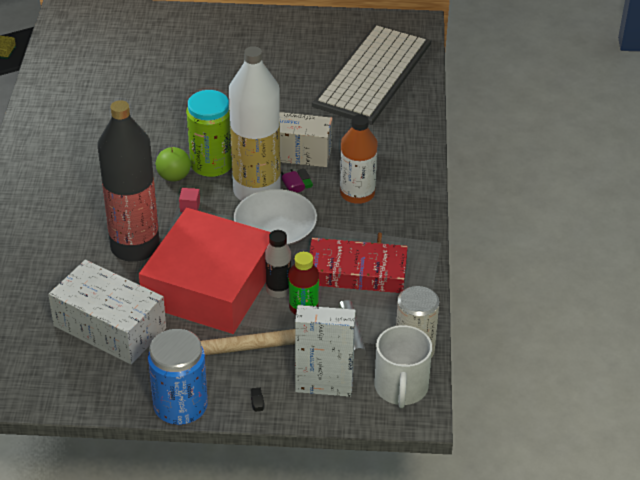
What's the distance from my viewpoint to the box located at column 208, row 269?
7.9 feet
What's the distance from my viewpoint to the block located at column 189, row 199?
8.5 feet
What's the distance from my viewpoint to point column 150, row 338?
7.8 feet
